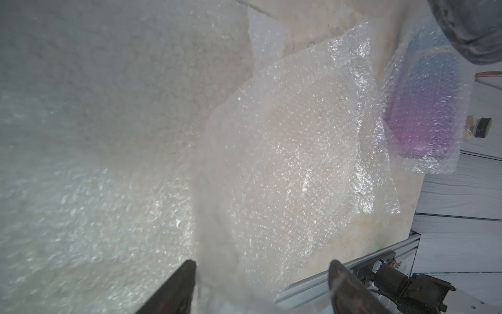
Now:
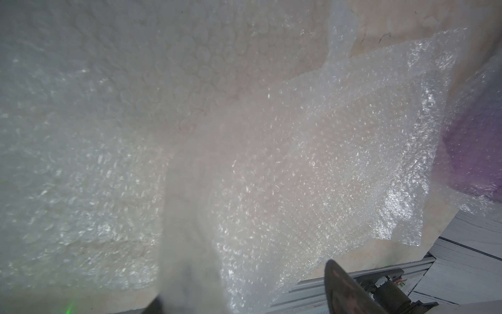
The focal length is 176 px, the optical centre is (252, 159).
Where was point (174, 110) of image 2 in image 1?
[139, 118]
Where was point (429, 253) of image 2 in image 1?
[413, 231]
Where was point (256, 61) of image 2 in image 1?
[206, 70]
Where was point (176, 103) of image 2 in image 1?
[139, 112]
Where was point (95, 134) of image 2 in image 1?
[63, 148]
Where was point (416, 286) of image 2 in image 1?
[412, 267]
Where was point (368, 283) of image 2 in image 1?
[365, 270]
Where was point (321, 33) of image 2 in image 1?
[256, 44]
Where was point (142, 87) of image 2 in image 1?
[106, 100]
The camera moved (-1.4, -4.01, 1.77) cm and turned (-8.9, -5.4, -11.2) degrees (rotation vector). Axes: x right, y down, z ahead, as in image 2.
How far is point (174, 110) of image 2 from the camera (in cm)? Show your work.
Same point in image 1: (139, 118)
Lens distortion: small
Corrected for the turn = (139, 118) rotated by (8.9, 5.4, 11.2) degrees = (168, 71)
Shift in y = 71 - 110 = -39 px
Pixels from centre = 71 - 159 = -88 px
Depth = (focal length * move down - pixels from centre * move ahead) / shift = (176 * (-4.01) - (-88) * 1.77) / (-39) = (-705.76 - (-155.76)) / (-39) = -550 / (-39) = 14.1 cm
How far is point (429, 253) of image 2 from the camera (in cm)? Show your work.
Same point in image 1: (413, 231)
Lens distortion: small, but non-square pixels can throw off triangulation
Depth ≈ 57.1 cm
